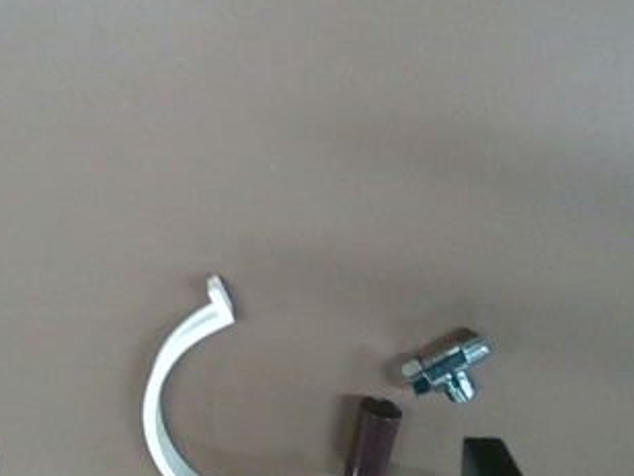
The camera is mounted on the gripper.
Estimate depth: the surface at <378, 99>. I'd say 20.3 in.
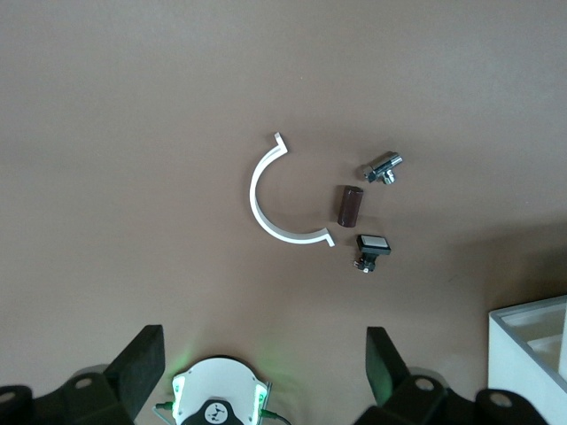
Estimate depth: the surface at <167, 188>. I'd say 21.0 in.
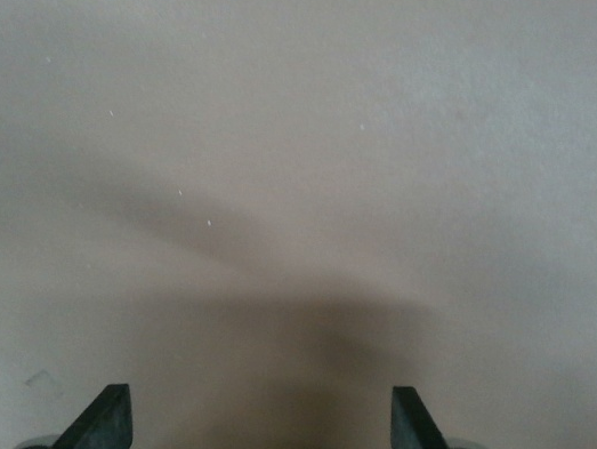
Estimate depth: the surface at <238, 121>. I'd say 10.2 in.
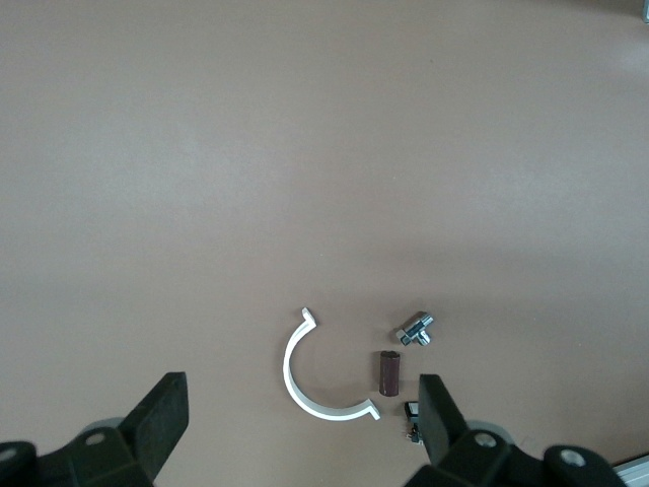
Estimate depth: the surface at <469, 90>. I'd say 22.3 in.
